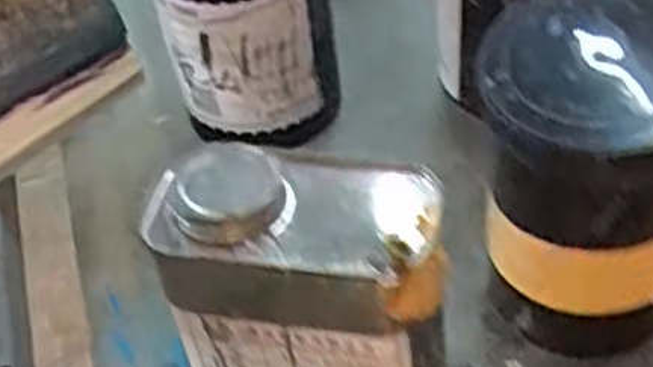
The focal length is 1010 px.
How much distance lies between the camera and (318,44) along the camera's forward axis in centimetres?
61.3

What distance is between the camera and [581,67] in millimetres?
433

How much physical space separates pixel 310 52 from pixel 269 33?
0.036m

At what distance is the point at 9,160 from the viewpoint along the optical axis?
624mm

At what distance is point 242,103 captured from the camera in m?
0.624

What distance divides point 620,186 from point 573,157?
0.087 ft

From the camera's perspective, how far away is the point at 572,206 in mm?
450

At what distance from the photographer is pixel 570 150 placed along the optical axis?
417 millimetres

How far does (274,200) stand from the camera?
1.273ft

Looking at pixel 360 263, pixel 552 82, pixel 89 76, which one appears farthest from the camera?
pixel 89 76

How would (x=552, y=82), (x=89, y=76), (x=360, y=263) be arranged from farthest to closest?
(x=89, y=76)
(x=552, y=82)
(x=360, y=263)

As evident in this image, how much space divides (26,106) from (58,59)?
0.041 m

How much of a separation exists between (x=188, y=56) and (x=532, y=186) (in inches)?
9.68

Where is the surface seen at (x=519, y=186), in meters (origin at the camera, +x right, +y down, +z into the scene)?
(0.094, 0.002, 0.486)

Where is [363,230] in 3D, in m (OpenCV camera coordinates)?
(0.014, 0.017, 0.374)

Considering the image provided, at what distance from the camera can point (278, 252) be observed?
371 mm

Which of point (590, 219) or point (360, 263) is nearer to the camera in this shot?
point (360, 263)

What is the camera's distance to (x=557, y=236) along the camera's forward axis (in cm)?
47.1

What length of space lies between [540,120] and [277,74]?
23.2 centimetres

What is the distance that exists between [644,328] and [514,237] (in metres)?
0.108

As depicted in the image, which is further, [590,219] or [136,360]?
[136,360]

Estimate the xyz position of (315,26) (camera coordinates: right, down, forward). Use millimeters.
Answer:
(-7, -94, 603)
